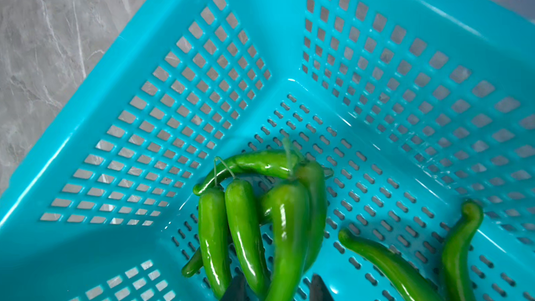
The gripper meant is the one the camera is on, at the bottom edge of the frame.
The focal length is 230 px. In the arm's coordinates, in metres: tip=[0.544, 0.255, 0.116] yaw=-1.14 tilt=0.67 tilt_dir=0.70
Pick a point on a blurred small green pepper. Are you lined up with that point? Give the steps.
Blurred small green pepper: pixel (289, 227)
Spot straight below the gripper: (292, 264)
Error right in the picture ≈ -0.002 m
Error up in the picture ≈ 0.021 m
Picture right, in the arm's axes = (cos(yaw), sin(yaw)) = (cos(-1.14), sin(-1.14)) = (0.418, -0.909)
Picture up, in the arm's axes = (-sin(yaw), cos(yaw)) = (0.909, 0.418)
Move = error right × picture right + error up × picture up = -0.002 × (0.418, -0.909) + 0.021 × (0.909, 0.418) = (0.018, 0.011) m
New position = tip + move = (0.544, 0.255) + (0.018, 0.011) = (0.562, 0.266) m
Length of the move = √(0.018² + 0.011²) = 0.021 m
Lined up (within 0.02 m)? 0.021 ≥ 0.02, so no
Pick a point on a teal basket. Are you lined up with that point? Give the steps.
Teal basket: pixel (415, 48)
Spot straight below the gripper: (292, 264)
Error right in the picture ≈ 0.065 m
Error up in the picture ≈ 0.103 m
Picture right, in the arm's axes = (cos(yaw), sin(yaw)) = (cos(-1.14), sin(-1.14)) = (0.418, -0.909)
Picture up, in the arm's axes = (-sin(yaw), cos(yaw)) = (0.909, 0.418)
Move = error right × picture right + error up × picture up = 0.065 × (0.418, -0.909) + 0.103 × (0.909, 0.418) = (0.121, -0.016) m
New position = tip + move = (0.544, 0.255) + (0.121, -0.016) = (0.665, 0.239) m
Length of the move = √(0.121² + (-0.016)²) = 0.122 m
Lined up (within 0.02 m)? 0.122 ≥ 0.02, so no
